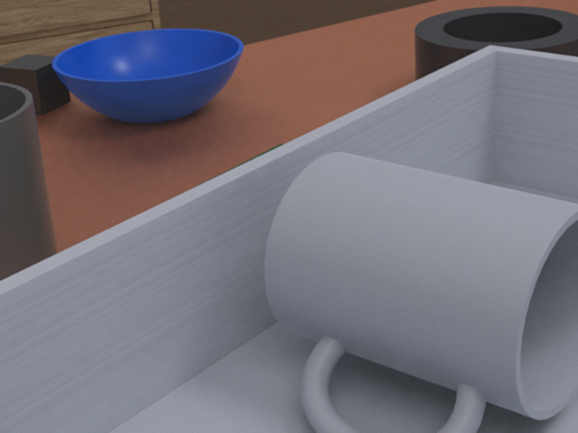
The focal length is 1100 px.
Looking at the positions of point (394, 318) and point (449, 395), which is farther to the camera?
point (449, 395)

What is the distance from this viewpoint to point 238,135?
0.694 m

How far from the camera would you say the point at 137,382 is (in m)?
0.405

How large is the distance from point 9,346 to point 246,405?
0.097 meters

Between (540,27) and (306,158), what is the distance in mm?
337

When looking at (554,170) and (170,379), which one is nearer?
(170,379)

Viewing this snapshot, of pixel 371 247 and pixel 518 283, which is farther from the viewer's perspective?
pixel 371 247

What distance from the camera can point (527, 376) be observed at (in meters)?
0.392

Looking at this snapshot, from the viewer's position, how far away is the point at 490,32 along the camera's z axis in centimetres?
75.0

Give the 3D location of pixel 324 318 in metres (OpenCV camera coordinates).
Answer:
(0.012, 0.036, 0.389)

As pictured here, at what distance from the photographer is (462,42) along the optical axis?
0.682 metres

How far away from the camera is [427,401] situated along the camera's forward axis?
15.92 inches

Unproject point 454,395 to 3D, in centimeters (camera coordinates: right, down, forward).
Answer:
(6.1, 6.7, 40.7)

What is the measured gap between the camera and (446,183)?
380mm

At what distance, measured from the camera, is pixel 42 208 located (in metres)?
0.503

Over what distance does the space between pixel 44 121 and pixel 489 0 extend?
43.8 cm

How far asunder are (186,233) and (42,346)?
2.84 inches
